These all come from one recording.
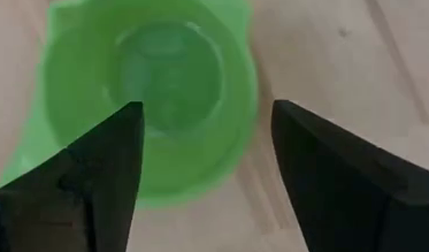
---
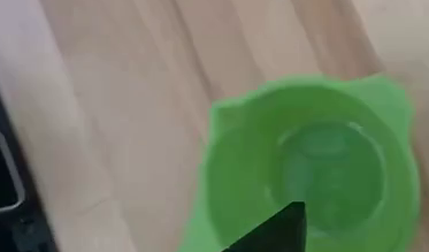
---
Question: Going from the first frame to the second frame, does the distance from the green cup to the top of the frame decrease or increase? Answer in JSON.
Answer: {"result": "increase"}

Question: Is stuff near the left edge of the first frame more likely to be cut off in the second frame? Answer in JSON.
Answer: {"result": "no"}

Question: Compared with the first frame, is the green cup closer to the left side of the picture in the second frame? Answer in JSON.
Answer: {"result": "no"}

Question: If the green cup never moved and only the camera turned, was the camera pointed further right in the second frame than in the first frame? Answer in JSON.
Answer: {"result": "no"}

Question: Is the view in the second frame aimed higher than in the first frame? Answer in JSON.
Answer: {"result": "yes"}

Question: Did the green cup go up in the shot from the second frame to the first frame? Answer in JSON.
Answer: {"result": "yes"}

